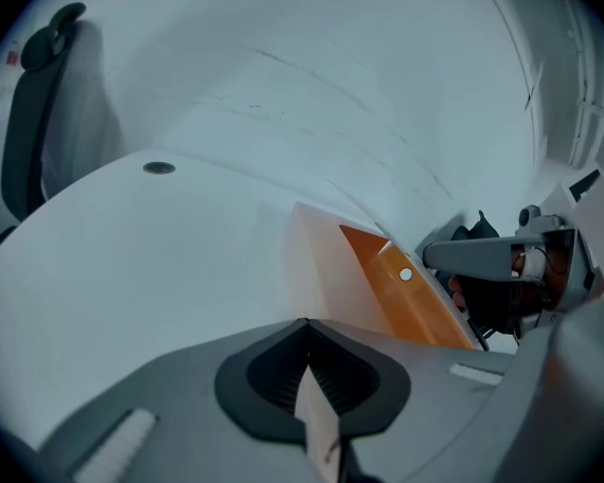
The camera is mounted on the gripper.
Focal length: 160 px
- How much distance separates the camera from the spot at pixel (203,326), in meters? Roughly is fine. Answer in a sentence.
- Along the camera's viewing axis, the spot at pixel (203,326) is 0.13 meters out.
- Quick check: how far is the spot at pixel (376,178) from the spot at pixel (380,110), in meters? Roughly is fine. Reply in plain English.
- Straight-line distance, the spot at pixel (376,178) to the spot at pixel (380,110): 0.22 meters.
- Am I right that the spot at pixel (414,216) is closer to the camera than the spot at pixel (376,178), or not? Answer yes or no.
- no
- The spot at pixel (369,191) or the spot at pixel (206,177): which one is nearer the camera? Answer in a sentence.
- Of the two, the spot at pixel (369,191) and the spot at pixel (206,177), the one nearest the camera is the spot at pixel (206,177).
- Give me the range from the camera to the spot at pixel (332,203). (Unit: meters) Roughly is fine. Answer in a sentence.
- The image puts the spot at pixel (332,203) at a depth of 0.54 meters.
- Range to the spot at pixel (380,110), in meters? Roughly is fine. Answer in a sentence.
- The scene depth at the spot at pixel (380,110) is 0.36 meters.
